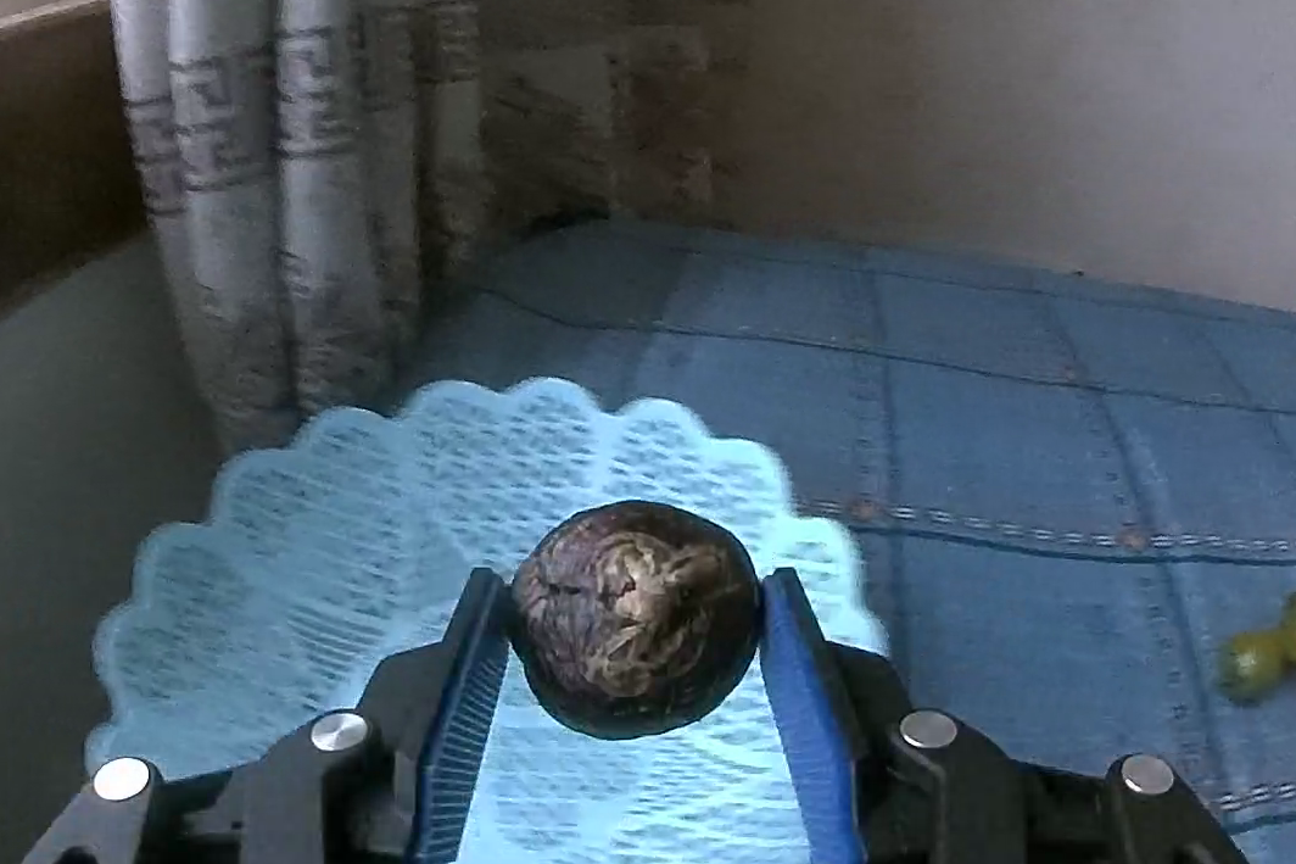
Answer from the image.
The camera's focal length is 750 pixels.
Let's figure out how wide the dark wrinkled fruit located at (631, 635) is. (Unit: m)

For the dark wrinkled fruit located at (631, 635), the width is 0.038m.

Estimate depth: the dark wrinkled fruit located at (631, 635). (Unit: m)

In camera coordinates, the dark wrinkled fruit located at (631, 635) has a depth of 0.100m.

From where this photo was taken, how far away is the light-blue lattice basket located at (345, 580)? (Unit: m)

Looking through the camera, the light-blue lattice basket located at (345, 580) is about 0.250m away.

